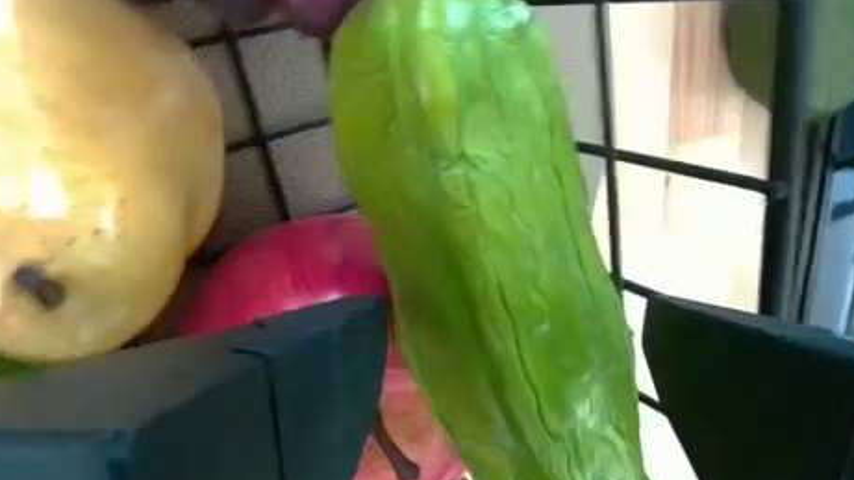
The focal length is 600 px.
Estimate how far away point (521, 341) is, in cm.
8.4
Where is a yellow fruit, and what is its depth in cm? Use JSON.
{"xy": [26, 139], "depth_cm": 8.3}
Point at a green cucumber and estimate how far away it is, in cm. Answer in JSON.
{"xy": [480, 232], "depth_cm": 8.2}
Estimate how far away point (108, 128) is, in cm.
9.4
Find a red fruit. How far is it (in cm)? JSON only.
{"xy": [299, 265], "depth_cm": 13.1}
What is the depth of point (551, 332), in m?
0.09
